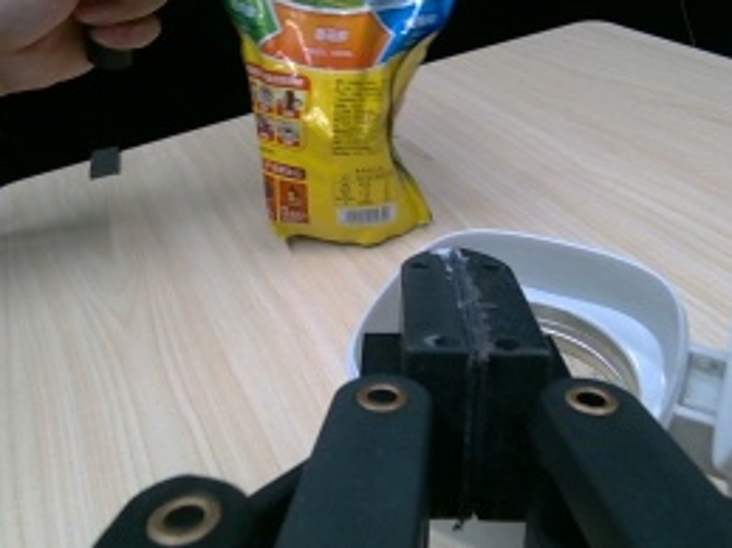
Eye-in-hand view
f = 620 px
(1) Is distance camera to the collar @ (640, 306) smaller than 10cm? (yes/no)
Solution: No
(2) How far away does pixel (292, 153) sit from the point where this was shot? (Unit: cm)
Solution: About 32cm.
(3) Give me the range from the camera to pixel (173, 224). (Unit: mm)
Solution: 396mm from the camera.
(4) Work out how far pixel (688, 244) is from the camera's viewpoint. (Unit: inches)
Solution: 13in or so.
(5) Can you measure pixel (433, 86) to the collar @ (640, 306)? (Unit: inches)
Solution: About 16in, straight-line.
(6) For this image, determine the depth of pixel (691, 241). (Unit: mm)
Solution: About 327mm.
